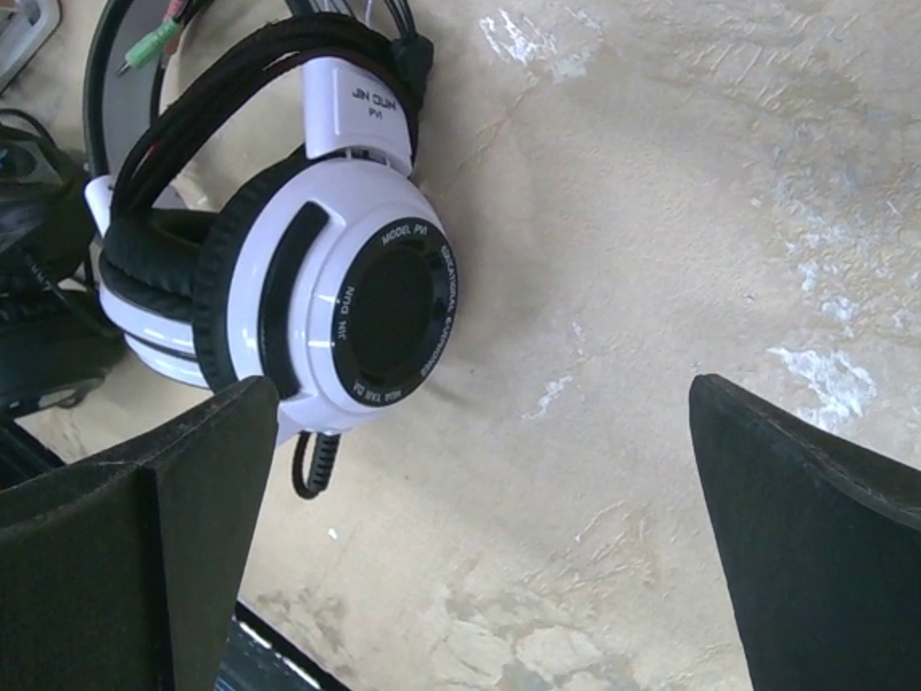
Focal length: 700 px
The gripper needs to line up with the white-and-black headset @ (289, 289); what side-to-side move does that take?
Left 6.0 centimeters.
How much more forward travel do the fingers need to be level with the white-and-black headset @ (289, 289)?
Approx. 5.9 centimeters.
